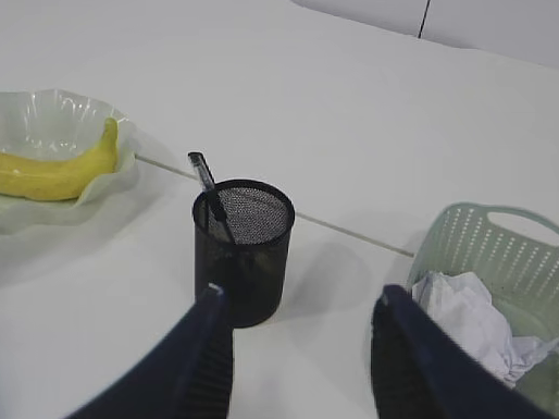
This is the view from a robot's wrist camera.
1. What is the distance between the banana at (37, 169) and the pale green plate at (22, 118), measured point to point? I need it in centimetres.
I'd say 10.7 cm.
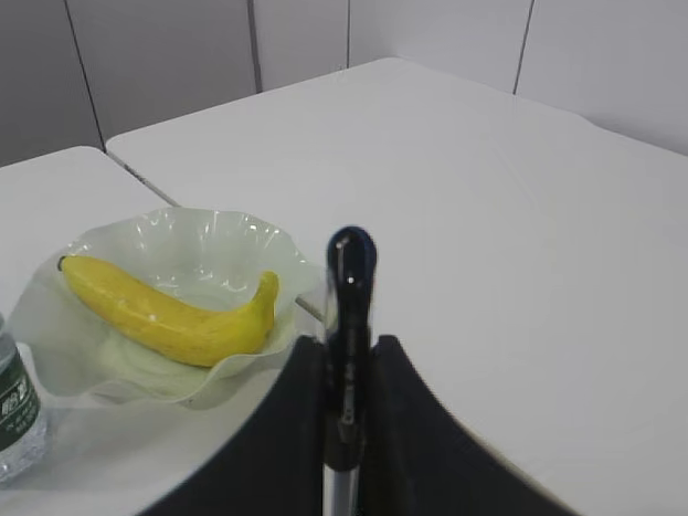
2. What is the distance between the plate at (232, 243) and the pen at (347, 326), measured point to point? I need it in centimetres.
I'd say 41.1 cm.
